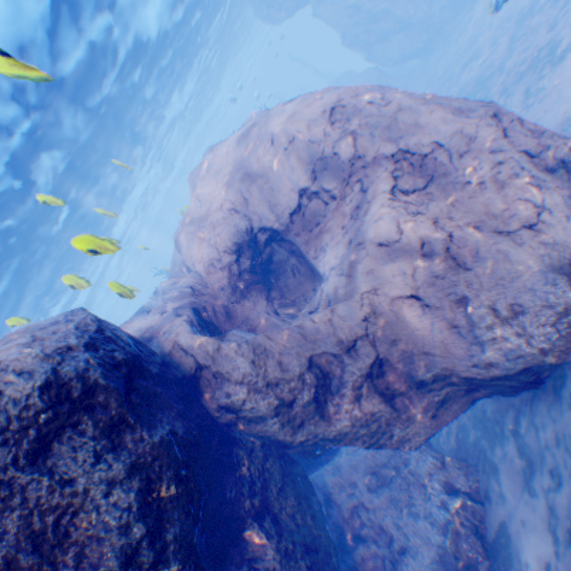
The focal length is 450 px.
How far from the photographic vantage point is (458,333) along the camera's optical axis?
5.83m

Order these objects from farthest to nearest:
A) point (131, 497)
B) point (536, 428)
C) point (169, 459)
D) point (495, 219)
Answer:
point (495, 219)
point (536, 428)
point (169, 459)
point (131, 497)

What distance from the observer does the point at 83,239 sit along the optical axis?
4.28 meters

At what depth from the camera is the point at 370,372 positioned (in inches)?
249

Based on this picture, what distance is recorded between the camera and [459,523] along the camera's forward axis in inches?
269

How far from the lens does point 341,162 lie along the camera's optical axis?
295 inches

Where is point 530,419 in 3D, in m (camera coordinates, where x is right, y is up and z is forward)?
(2.99, -1.67, 6.02)

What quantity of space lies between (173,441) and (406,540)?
4.39 metres

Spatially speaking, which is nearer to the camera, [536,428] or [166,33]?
[536,428]

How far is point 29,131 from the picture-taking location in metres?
14.0

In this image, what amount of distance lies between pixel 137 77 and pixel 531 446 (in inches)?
849

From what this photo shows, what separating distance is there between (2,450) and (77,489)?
660 mm

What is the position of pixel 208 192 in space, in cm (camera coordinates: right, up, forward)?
(-155, 181, 879)

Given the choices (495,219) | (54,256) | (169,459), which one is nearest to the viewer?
(169,459)

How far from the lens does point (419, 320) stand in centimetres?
602

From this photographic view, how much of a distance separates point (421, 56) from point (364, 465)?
93.0 ft

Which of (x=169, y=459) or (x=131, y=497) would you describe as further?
(x=169, y=459)

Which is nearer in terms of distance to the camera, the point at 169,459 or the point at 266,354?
the point at 169,459

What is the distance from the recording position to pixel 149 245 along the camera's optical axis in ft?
196

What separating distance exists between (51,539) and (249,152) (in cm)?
690

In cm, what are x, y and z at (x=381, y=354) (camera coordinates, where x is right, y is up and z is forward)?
(126, -94, 636)

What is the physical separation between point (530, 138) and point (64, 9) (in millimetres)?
12619

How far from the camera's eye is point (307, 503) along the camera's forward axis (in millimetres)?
6687
